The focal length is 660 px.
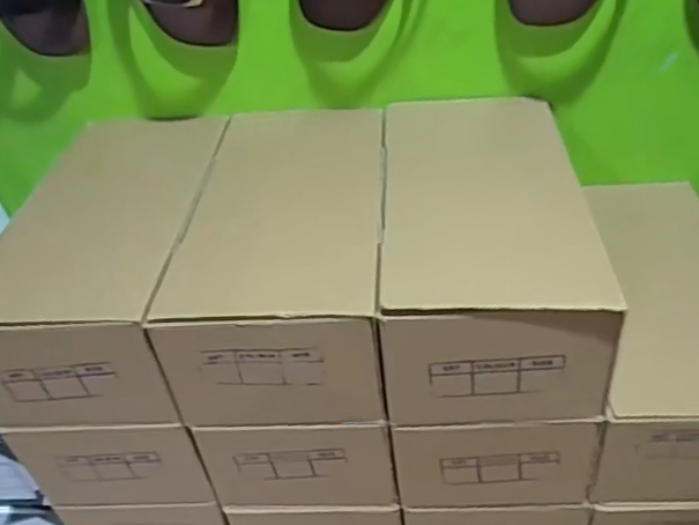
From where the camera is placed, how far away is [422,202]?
1.523 feet

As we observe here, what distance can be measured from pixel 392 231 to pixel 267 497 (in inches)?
8.89

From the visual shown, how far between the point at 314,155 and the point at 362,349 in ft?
0.614

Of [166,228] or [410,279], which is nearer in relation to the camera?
[410,279]

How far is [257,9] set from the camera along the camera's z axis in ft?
1.784

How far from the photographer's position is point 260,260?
0.432 metres

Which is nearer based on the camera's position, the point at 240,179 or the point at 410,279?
the point at 410,279

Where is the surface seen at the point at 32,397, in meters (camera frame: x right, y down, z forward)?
(-0.215, 0.091, 0.448)

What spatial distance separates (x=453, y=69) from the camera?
0.569 meters

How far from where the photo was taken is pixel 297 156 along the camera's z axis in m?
0.522

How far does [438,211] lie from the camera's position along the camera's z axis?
0.457 m

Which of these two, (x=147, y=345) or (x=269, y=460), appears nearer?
(x=147, y=345)

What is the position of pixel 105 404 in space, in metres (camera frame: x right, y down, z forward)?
(-0.167, 0.097, 0.452)

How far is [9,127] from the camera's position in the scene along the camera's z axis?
63.8 centimetres

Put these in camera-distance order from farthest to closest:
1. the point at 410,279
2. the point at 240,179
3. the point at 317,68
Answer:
the point at 317,68 → the point at 240,179 → the point at 410,279

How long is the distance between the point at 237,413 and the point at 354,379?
8.8 cm

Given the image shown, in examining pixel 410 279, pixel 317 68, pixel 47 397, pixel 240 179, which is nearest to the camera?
pixel 410 279

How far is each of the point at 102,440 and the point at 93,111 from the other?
0.310m

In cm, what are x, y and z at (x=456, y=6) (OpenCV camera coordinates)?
(8.7, -20.7, 53.5)

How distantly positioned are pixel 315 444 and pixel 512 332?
6.57 inches

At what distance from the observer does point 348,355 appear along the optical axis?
1.329ft

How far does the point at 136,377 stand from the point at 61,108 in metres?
0.316

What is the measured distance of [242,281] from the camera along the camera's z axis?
0.418 meters
